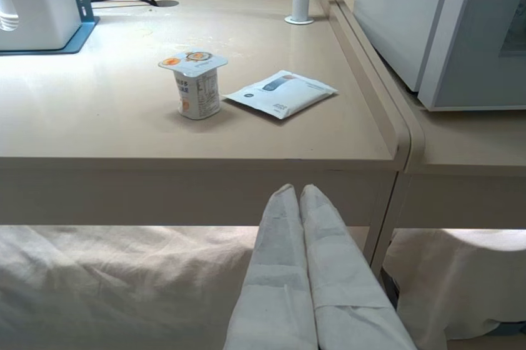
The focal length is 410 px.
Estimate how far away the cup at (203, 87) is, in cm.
45.9
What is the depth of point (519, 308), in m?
0.774
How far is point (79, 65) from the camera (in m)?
0.604
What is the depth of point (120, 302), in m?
0.741
